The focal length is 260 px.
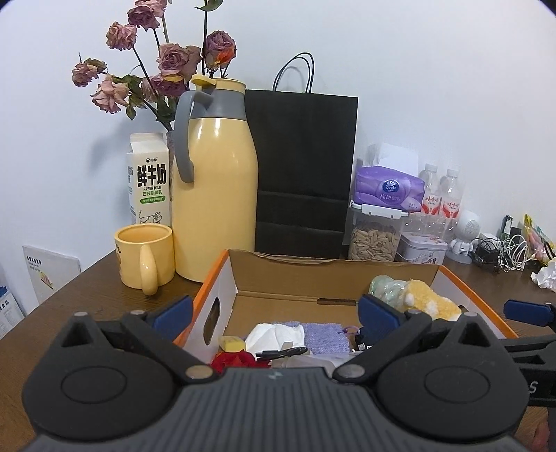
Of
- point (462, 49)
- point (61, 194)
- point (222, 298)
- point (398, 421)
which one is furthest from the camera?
point (61, 194)

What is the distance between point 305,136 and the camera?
45.7 centimetres

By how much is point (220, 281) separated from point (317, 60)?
1.710 feet

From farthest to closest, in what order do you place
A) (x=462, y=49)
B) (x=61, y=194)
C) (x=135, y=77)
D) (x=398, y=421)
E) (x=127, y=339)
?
(x=61, y=194) → (x=462, y=49) → (x=135, y=77) → (x=127, y=339) → (x=398, y=421)

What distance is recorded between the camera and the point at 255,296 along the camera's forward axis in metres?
0.361

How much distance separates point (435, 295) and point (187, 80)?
1.595 ft

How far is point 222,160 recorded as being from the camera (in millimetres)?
342

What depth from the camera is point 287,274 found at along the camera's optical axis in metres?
0.352

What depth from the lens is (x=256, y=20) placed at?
47.1cm

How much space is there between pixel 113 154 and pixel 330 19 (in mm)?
667

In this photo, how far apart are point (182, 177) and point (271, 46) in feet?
1.350

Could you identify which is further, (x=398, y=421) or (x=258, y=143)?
(x=258, y=143)

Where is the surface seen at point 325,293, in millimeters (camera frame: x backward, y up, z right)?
(-360, -87, 70)

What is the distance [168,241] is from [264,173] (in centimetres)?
22.3

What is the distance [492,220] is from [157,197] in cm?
87.4

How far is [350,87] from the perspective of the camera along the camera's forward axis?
20.18 inches

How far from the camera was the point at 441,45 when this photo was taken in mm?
441

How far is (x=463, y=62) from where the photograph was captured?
1.467 feet

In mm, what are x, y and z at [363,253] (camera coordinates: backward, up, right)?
(-491, -42, 173)

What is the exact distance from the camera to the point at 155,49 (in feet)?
1.636

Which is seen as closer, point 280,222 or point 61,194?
point 280,222

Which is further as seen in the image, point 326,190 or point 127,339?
point 326,190

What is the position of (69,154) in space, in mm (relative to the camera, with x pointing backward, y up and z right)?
(-598, 247, -652)
